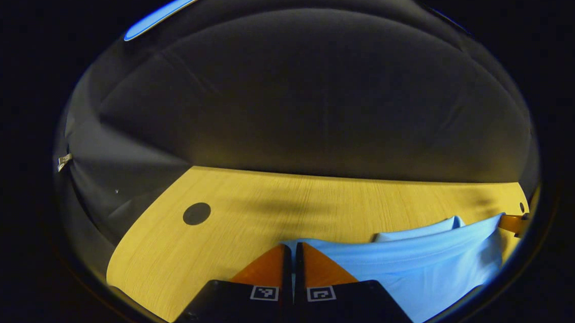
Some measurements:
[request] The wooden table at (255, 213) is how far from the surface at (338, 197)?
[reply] 128 mm
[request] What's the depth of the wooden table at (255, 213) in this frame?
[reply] 229 mm
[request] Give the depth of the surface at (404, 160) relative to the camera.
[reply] 189 mm
